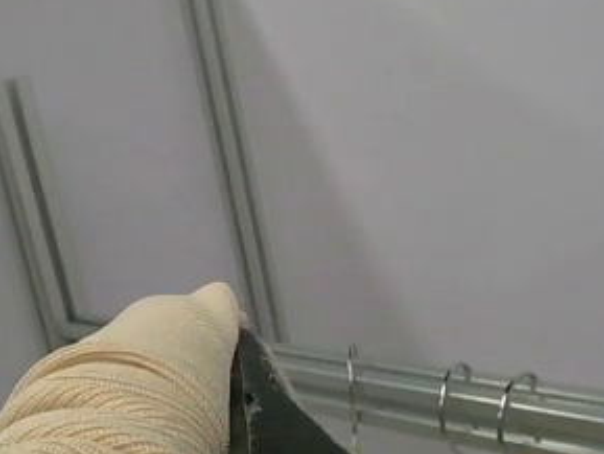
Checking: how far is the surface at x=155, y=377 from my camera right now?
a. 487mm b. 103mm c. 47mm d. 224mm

b

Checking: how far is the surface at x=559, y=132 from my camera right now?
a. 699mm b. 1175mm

a

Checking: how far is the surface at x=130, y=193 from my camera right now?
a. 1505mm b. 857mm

b

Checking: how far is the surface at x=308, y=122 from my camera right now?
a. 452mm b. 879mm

b

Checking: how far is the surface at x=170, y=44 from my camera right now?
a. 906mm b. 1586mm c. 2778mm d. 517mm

a

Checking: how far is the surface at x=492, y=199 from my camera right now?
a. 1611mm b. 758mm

b

